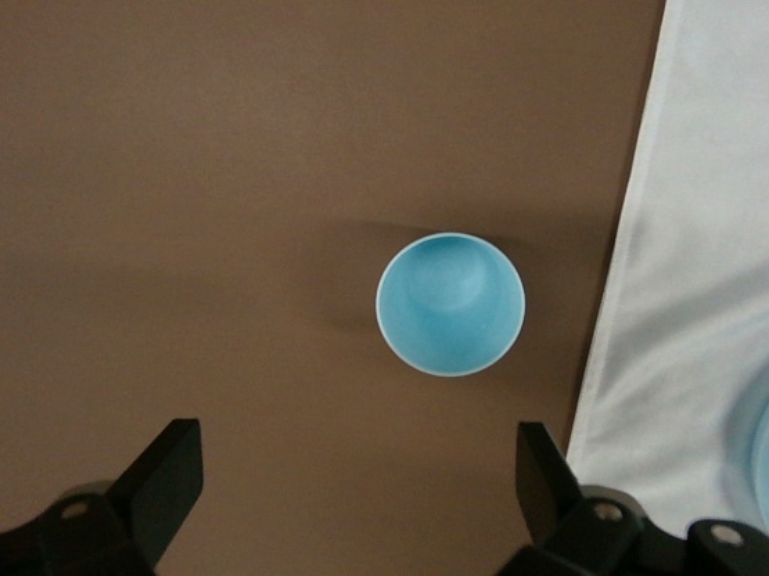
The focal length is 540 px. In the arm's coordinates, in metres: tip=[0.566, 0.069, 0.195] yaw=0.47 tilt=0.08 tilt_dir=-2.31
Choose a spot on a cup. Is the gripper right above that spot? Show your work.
Cup: at (449, 303)
Going straight down, the gripper lands at: (390, 335)
Error right in the image: about 0.035 m
Error up in the image: about 0.002 m
Image right, in the arm's axes = (cos(yaw), sin(yaw)) = (cos(0.47), sin(0.47)) = (0.892, 0.453)
Image up, in the arm's axes = (-sin(yaw), cos(yaw)) = (-0.453, 0.892)
Move = error right * image right + error up * image up = 0.035 * (0.892, 0.453) + 0.002 * (-0.453, 0.892) = (0.030, 0.018) m
Target = tip + move = (0.566, 0.069) + (0.030, 0.018) = (0.596, 0.087) m
Distance to move = sqrt(0.030^2 + 0.018^2) = 0.035 m
Lined up (within 0.02 m)? 0.035 >= 0.02, so no
